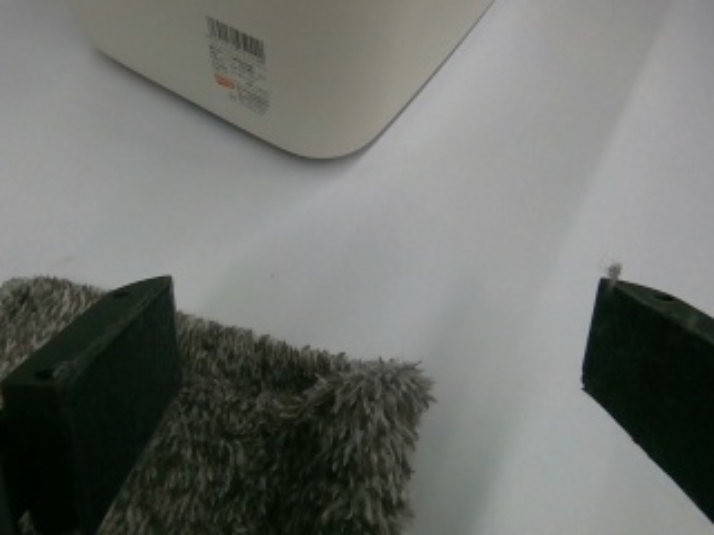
1. So how far away from us is point (244, 114) in this picture? Tell me briefly.
Approximately 21.1 cm.
2. So how far away from us is point (146, 504) in this picture? Tell me briefly.
Approximately 13.4 cm.
3. So how far away from us is point (556, 281) in this picture? Tell me briefly.
Approximately 20.4 cm.
4. So how far away from us is point (271, 502) in this picture? Tell me briefly.
Approximately 13.4 cm.
5. So how far away from us is point (552, 168) in this picture? Tell me briefly.
Approximately 23.5 cm.
6. So how far away from us is point (50, 255) in this picture? Tell me briefly.
Approximately 19.0 cm.
